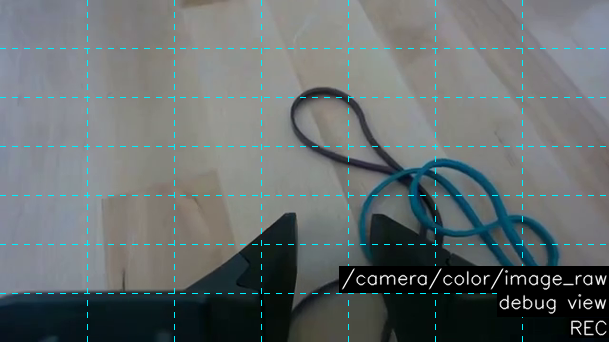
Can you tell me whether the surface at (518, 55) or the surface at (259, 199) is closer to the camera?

The surface at (259, 199).

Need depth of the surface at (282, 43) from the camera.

~14.7 centimetres.

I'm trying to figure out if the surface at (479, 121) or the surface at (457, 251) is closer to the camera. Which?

The surface at (457, 251).

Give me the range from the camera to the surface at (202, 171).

~11.9 centimetres.

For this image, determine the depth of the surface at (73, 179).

~11.5 centimetres.

